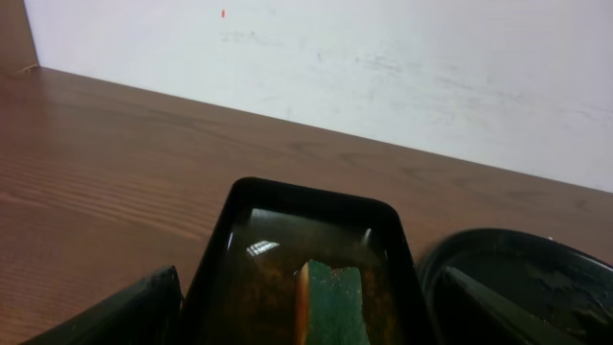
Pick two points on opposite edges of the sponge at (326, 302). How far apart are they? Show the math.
Physical size ≈ 5.4 cm
Opposite edges: (296, 302), (361, 302)
Size in pixels = 361 - 296 = 65 px
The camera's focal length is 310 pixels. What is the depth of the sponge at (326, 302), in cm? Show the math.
Depth = focal length · physical size / size in pixels = 310 · 5.4 / 65 = 25.8 cm
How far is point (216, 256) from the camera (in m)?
0.284
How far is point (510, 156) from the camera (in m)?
0.615
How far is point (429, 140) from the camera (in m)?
0.606
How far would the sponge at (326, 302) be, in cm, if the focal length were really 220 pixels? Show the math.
Depth = focal length · physical size / size in pixels = 220 · 5.4 / 65 = 18.3 cm
